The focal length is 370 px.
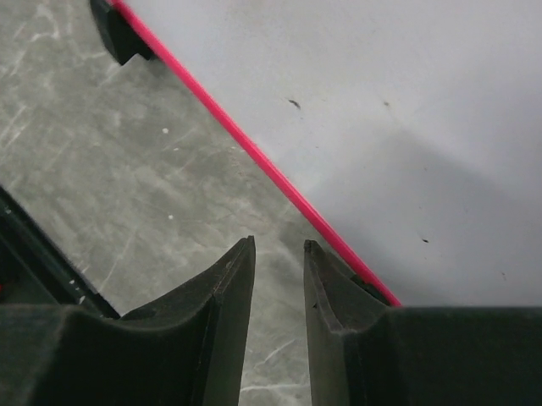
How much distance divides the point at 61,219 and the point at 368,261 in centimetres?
19.6

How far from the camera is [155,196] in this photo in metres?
0.198

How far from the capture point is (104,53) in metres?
0.198

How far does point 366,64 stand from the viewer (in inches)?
5.44

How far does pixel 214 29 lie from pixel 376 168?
9.3 centimetres

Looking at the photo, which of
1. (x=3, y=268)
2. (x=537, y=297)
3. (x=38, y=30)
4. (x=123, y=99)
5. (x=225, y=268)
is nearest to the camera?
(x=225, y=268)

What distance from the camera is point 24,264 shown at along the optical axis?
0.251m

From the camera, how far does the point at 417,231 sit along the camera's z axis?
0.144 meters

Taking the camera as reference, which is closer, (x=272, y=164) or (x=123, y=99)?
(x=272, y=164)

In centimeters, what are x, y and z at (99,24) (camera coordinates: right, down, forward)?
(-7.7, -8.0, 16.8)

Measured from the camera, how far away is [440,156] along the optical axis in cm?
13.5

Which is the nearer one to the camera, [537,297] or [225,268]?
[225,268]

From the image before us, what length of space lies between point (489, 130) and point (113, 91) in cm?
18.0

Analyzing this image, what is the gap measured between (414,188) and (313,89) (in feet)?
0.186

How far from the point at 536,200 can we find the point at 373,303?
0.086 meters

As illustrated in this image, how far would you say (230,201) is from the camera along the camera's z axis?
0.578ft

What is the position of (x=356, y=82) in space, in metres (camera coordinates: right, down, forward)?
(0.033, -0.047, 0.141)

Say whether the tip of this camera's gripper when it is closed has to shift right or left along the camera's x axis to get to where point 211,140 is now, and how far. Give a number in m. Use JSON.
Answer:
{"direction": "left", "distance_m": 0.031}

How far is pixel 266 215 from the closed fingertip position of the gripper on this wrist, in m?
0.023

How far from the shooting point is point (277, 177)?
6.29 inches

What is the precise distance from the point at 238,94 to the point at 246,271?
3.18 inches

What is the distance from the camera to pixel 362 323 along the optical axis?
7.0cm

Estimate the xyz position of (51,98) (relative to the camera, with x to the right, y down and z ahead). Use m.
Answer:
(-0.131, -0.062, 0.225)

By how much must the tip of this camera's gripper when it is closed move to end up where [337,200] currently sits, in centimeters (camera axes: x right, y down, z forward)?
(2.5, -1.9, 0.3)

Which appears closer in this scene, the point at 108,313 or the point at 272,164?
the point at 272,164

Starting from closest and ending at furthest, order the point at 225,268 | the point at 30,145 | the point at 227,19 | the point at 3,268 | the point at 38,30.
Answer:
the point at 225,268
the point at 227,19
the point at 38,30
the point at 30,145
the point at 3,268

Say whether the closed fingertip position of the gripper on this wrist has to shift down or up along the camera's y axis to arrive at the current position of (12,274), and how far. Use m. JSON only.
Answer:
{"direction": "down", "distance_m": 0.032}
